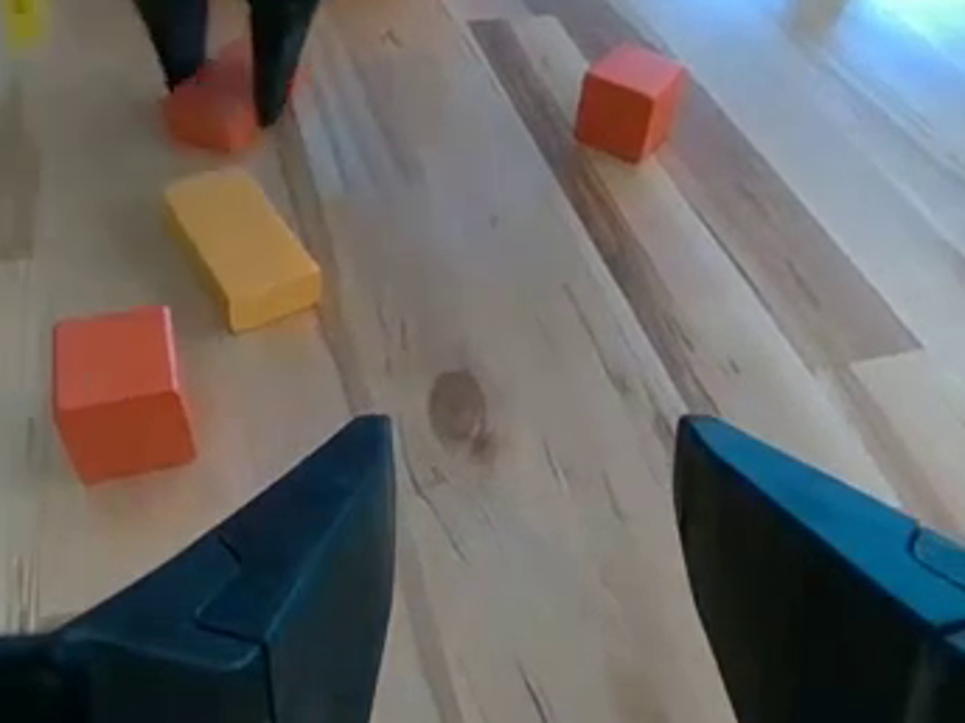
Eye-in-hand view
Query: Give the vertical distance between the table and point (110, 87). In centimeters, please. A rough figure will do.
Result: 0cm
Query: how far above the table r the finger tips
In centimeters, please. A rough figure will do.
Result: 11cm
